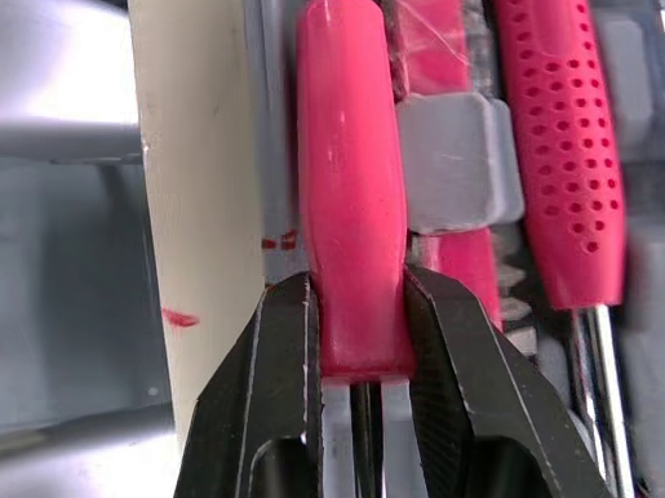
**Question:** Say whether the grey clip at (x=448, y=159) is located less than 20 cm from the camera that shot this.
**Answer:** yes

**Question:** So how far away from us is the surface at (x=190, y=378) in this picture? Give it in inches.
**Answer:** 5.0

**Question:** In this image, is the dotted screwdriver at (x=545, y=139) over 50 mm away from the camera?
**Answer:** yes

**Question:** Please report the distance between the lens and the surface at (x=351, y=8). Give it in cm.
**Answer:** 10.4

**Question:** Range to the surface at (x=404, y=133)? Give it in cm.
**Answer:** 10.8

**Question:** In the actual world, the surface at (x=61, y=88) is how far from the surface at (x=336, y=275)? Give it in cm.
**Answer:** 24.0

